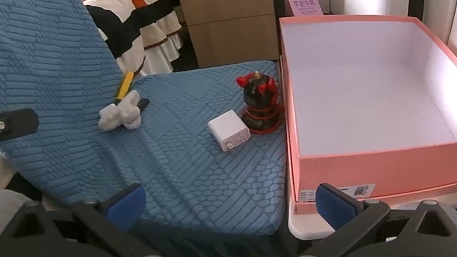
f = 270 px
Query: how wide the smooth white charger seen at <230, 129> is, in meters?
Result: 0.052 meters
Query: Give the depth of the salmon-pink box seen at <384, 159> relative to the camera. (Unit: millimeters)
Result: 238 millimeters
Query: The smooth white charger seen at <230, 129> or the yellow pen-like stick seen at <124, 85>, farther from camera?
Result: The yellow pen-like stick
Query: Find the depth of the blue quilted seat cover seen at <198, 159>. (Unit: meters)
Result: 0.428 meters
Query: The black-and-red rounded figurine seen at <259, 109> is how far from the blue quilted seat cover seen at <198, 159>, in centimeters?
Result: 12.8 centimeters
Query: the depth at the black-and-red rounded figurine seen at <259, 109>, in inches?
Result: 16.8 inches
